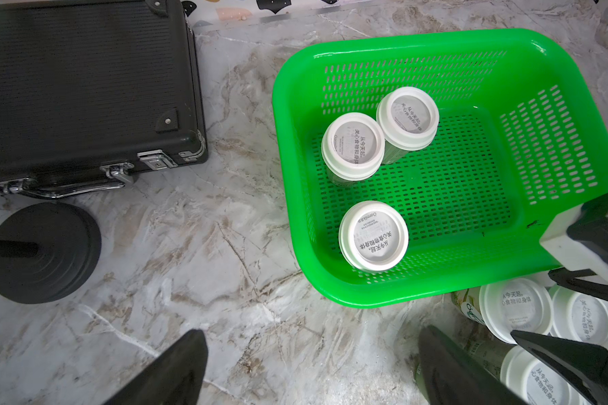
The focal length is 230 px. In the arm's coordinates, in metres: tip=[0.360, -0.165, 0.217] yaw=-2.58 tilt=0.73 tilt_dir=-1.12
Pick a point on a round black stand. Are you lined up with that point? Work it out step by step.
Round black stand: pixel (45, 244)
Spot straight below the gripper: (296, 294)
Offset right in the image: about -0.291 m
Offset up in the image: about 0.056 m
Image right, in the arm's axes = (cos(yaw), sin(yaw)) = (cos(-2.58), sin(-2.58)) = (-0.846, -0.533)
Image up, in the arm's axes = (-sin(yaw), cos(yaw)) = (0.533, -0.846)
Move = offset right * image right + offset up * image up = -0.291 * (-0.846, -0.533) + 0.056 * (0.533, -0.846) = (0.276, 0.108) m
Target = tip + move = (0.360, -0.165) + (0.276, 0.108) = (0.636, -0.057) m
Distance to move = sqrt(0.276^2 + 0.108^2) = 0.296 m
Lined up (within 0.02 m)? 0.296 >= 0.02, so no
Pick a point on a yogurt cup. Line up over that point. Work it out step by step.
Yogurt cup: pixel (373, 233)
Spot straight below the gripper: (296, 294)
Offset right in the image: about 0.075 m
Offset up in the image: about 0.061 m
Image right, in the arm's axes = (cos(yaw), sin(yaw)) = (cos(-2.58), sin(-2.58)) = (-0.846, -0.533)
Image up, in the arm's axes = (-sin(yaw), cos(yaw)) = (0.533, -0.846)
Move = offset right * image right + offset up * image up = 0.075 * (-0.846, -0.533) + 0.061 * (0.533, -0.846) = (-0.031, -0.092) m
Target = tip + move = (0.360, -0.165) + (-0.031, -0.092) = (0.329, -0.257) m
Distance to move = sqrt((-0.031)^2 + (-0.092)^2) = 0.097 m
Lined up before moving (within 0.02 m)? 0.097 >= 0.02, so no
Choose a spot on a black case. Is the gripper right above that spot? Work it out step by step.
Black case: pixel (96, 100)
Spot straight below the gripper: (296, 294)
Offset right in the image: about -0.231 m
Offset up in the image: about 0.203 m
Image right, in the arm's axes = (cos(yaw), sin(yaw)) = (cos(-2.58), sin(-2.58)) = (-0.846, -0.533)
Image up, in the arm's axes = (-sin(yaw), cos(yaw)) = (0.533, -0.846)
Move = offset right * image right + offset up * image up = -0.231 * (-0.846, -0.533) + 0.203 * (0.533, -0.846) = (0.304, -0.049) m
Target = tip + move = (0.360, -0.165) + (0.304, -0.049) = (0.664, -0.214) m
Distance to move = sqrt(0.304^2 + (-0.049)^2) = 0.308 m
Lined up (within 0.02 m)? 0.308 >= 0.02, so no
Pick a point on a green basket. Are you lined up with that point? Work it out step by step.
Green basket: pixel (520, 156)
Spot straight below the gripper: (296, 294)
Offset right in the image: about 0.313 m
Offset up in the image: about 0.173 m
Image right, in the arm's axes = (cos(yaw), sin(yaw)) = (cos(-2.58), sin(-2.58)) = (-0.846, -0.533)
Image up, in the arm's axes = (-sin(yaw), cos(yaw)) = (0.533, -0.846)
Move = offset right * image right + offset up * image up = 0.313 * (-0.846, -0.533) + 0.173 * (0.533, -0.846) = (-0.173, -0.313) m
Target = tip + move = (0.360, -0.165) + (-0.173, -0.313) = (0.187, -0.478) m
Distance to move = sqrt((-0.173)^2 + (-0.313)^2) = 0.358 m
Lined up (within 0.02 m)? 0.358 >= 0.02, so no
